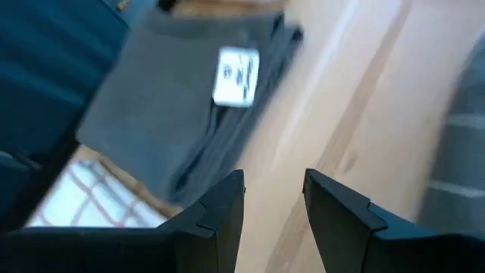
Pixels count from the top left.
<question>Can you estimate how long the white label near (238, 68) is?</question>
<answer>Roughly 5.5 centimetres.</answer>
<question>Looking at the white label near (238, 68), how wide is it?</question>
<answer>Best guess: 3.6 centimetres.</answer>
<question>Quick check: how far is the cloth near (170, 136) from the white label near (238, 68)?</question>
<answer>Roughly 8.8 centimetres in a straight line.</answer>
